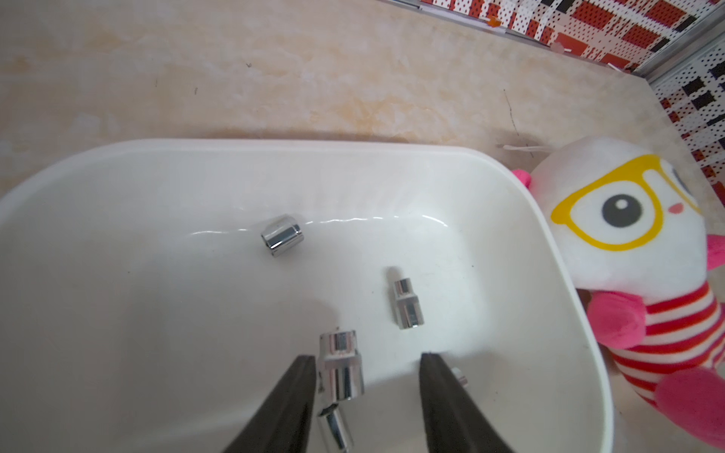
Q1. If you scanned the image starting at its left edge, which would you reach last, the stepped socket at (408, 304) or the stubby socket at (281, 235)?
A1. The stepped socket.

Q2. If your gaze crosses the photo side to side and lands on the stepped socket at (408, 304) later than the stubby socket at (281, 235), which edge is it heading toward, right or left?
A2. Right.

